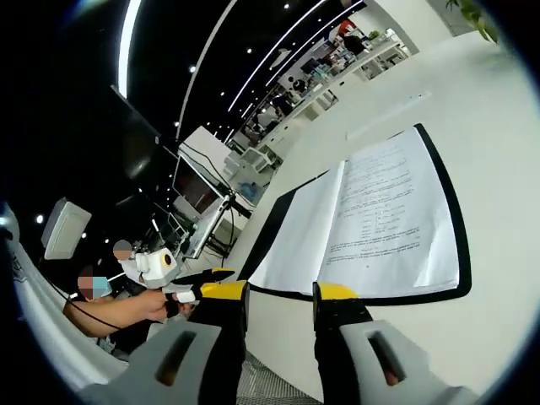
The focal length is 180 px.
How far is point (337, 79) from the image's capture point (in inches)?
70.61

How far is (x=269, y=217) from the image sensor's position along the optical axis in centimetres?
56.7

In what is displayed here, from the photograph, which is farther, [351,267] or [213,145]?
[213,145]

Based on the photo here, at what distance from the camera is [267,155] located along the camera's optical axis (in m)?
3.30

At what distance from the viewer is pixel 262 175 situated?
3610 mm

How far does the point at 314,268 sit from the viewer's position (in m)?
0.25

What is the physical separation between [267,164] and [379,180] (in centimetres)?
317.0

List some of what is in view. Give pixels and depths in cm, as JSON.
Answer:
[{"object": "folder", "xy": [274, 223], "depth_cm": 50.4}]

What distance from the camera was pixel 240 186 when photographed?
161.06 inches

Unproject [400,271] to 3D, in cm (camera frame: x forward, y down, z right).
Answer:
(14.1, 6.6, 12.5)

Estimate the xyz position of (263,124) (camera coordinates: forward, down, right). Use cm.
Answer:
(451.5, -224.1, -37.2)

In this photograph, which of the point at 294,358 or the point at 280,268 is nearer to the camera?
the point at 294,358

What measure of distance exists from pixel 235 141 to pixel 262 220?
511.9 centimetres

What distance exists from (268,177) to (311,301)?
3.44 meters

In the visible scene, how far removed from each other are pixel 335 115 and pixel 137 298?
3.256 feet

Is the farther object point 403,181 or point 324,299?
point 403,181

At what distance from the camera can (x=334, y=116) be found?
75.8cm

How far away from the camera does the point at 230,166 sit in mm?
3935
